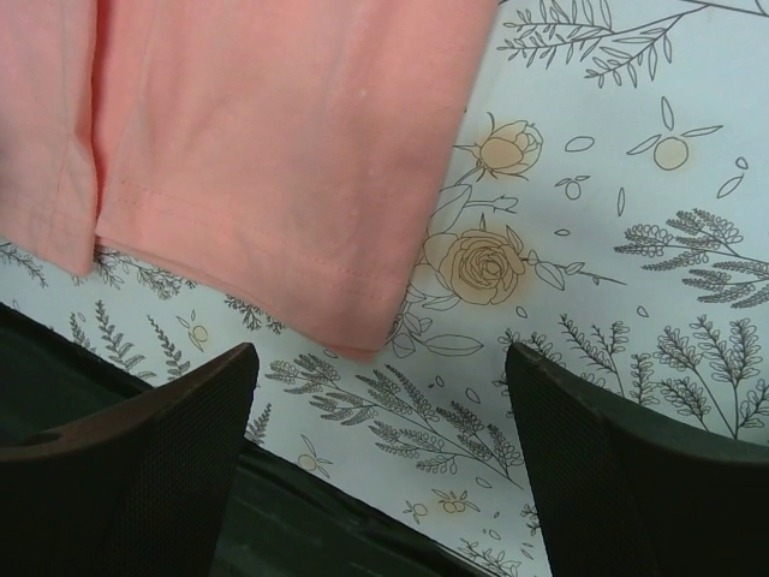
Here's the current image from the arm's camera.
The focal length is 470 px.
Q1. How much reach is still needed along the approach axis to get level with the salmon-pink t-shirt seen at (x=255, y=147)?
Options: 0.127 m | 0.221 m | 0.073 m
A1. 0.073 m

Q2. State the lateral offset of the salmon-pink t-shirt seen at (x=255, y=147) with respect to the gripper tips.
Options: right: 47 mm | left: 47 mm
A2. left: 47 mm

